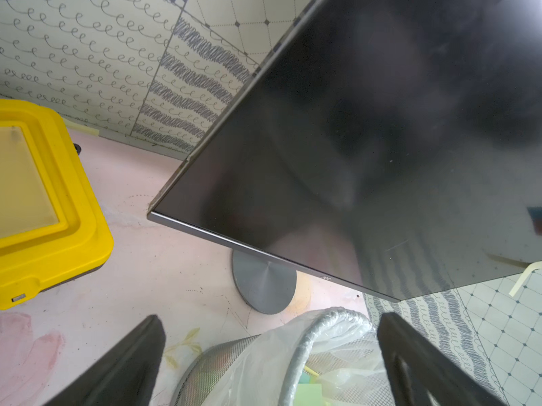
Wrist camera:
how much further is point (48, 376) than point (39, 285) from the cam
Report lengths in cm. Digits only.
8.0

How far into the scene is point (362, 196), counting from the camera? Report lengths in cm. Digits only.
22.6

Range to point (252, 104)? Report lengths in cm. Digits only.
14.5

